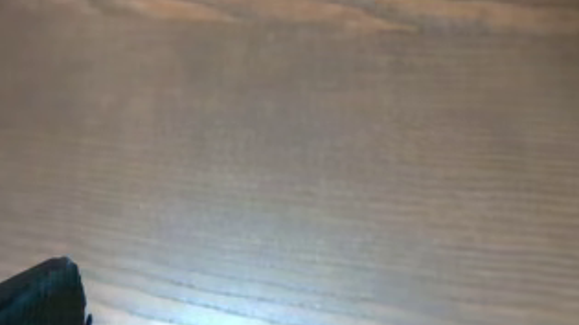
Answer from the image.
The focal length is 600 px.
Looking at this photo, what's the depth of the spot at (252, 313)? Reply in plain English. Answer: The range from the camera to the spot at (252, 313) is 0.342m.
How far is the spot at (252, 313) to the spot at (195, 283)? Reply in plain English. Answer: The 3D distance between the spot at (252, 313) and the spot at (195, 283) comes to 0.037m.
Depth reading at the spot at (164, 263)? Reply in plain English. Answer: Relative to the camera, the spot at (164, 263) sits at a depth of 0.359m.
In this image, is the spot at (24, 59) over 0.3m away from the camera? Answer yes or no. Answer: Yes
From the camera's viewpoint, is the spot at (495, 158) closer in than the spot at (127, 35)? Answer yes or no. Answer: Yes
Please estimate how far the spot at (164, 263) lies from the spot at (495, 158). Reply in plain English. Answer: The Euclidean distance from the spot at (164, 263) to the spot at (495, 158) measures 0.195m.
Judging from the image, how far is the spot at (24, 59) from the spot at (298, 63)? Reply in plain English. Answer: Measured point to point, the spot at (24, 59) and the spot at (298, 63) are 0.179m apart.
